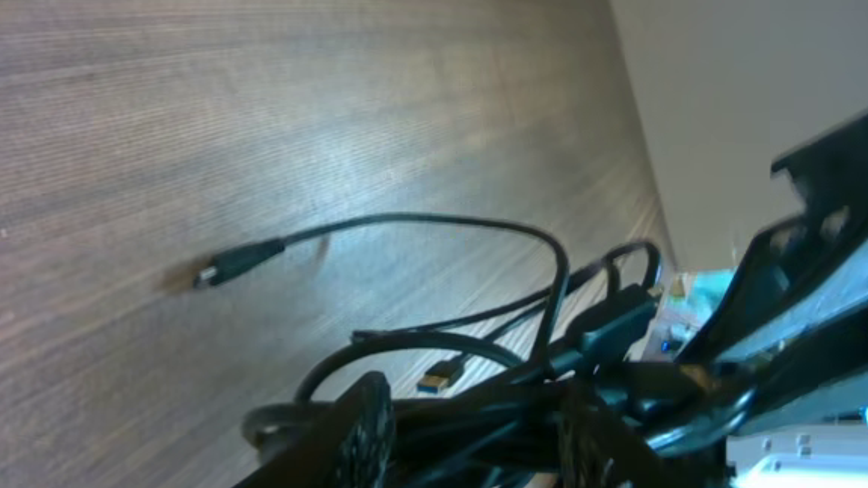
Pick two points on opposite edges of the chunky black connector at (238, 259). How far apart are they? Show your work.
Physical span: about 5.2 cm
Endpoints: (193, 282), (280, 239)
Span in the image = sqrt((280 - 193)^2 + (282 - 239)^2) = 97 px
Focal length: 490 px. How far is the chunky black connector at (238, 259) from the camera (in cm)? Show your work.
Distance from the camera = focal length * physical span / span in the image = 490 * 5.2 / 97 = 26.3 cm
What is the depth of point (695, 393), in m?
0.12
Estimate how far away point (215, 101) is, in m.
0.27
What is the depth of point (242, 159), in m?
0.28
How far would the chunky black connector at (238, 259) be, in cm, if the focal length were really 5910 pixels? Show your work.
Distance from the camera = focal length * physical span / span in the image = 5910 * 5.2 / 97 = 316.8 cm
